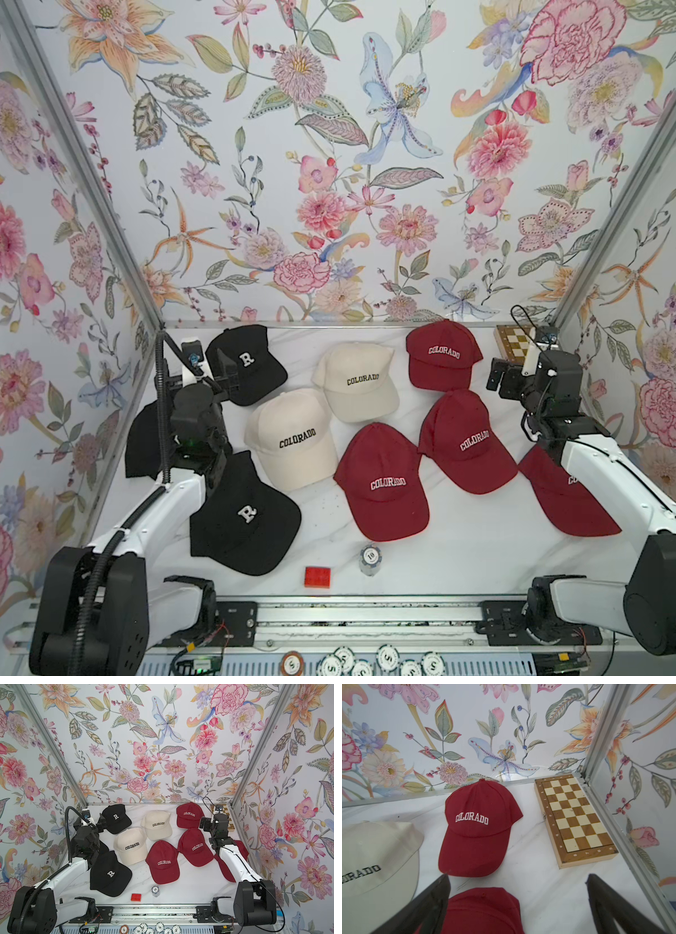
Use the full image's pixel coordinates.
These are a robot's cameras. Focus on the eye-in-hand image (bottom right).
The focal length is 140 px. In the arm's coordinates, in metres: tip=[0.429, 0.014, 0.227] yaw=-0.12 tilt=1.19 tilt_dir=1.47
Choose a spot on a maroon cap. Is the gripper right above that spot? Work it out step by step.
Maroon cap: at (478, 831)
Spot straight below the gripper: (523, 917)
Error right in the image ≈ -0.098 m
Error up in the image ≈ 0.139 m
Image right, in the arm's axes = (cos(yaw), sin(yaw)) = (cos(-0.12), sin(-0.12)) = (0.993, -0.120)
Image up, in the arm's axes = (-sin(yaw), cos(yaw)) = (0.120, 0.993)
Move = error right × image right + error up × image up = -0.098 × (0.993, -0.120) + 0.139 × (0.120, 0.993) = (-0.081, 0.150) m
Target = tip + move = (0.429, 0.014) + (-0.081, 0.150) = (0.348, 0.164) m
Length of the move = √((-0.081)² + 0.150²) = 0.170 m
Lined up (within 0.02 m)? 0.170 ≥ 0.02, so no
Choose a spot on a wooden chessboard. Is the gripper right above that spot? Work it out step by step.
Wooden chessboard: at (573, 820)
Spot straight below the gripper: (523, 917)
Error right in the image ≈ 0.123 m
Error up in the image ≈ 0.172 m
Image right, in the arm's axes = (cos(yaw), sin(yaw)) = (cos(-0.12), sin(-0.12)) = (0.993, -0.120)
Image up, in the arm's axes = (-sin(yaw), cos(yaw)) = (0.120, 0.993)
Move = error right × image right + error up × image up = 0.123 × (0.993, -0.120) + 0.172 × (0.120, 0.993) = (0.143, 0.156) m
Target = tip + move = (0.429, 0.014) + (0.143, 0.156) = (0.572, 0.170) m
Length of the move = √(0.143² + 0.156²) = 0.212 m
Lined up (within 0.02 m)? 0.212 ≥ 0.02, so no
